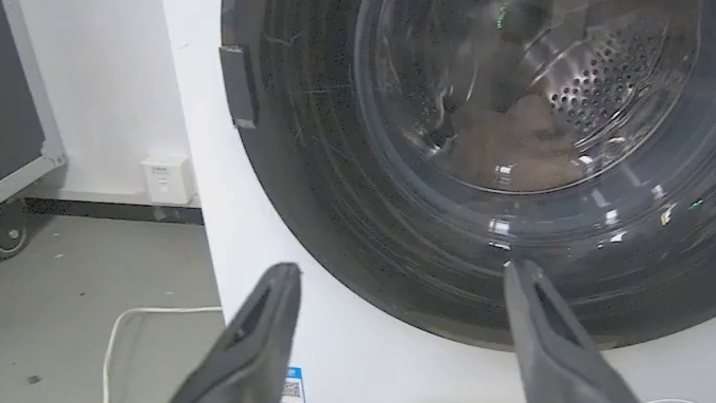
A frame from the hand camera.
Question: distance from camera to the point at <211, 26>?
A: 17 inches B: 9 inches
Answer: A

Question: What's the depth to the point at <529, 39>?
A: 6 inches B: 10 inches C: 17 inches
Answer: C

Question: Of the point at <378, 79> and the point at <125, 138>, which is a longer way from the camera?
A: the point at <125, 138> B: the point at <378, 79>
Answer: A

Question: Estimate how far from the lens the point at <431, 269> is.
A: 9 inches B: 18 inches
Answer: B

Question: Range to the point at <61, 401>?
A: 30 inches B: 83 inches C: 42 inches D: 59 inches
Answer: A

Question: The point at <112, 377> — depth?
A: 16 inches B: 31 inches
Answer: B

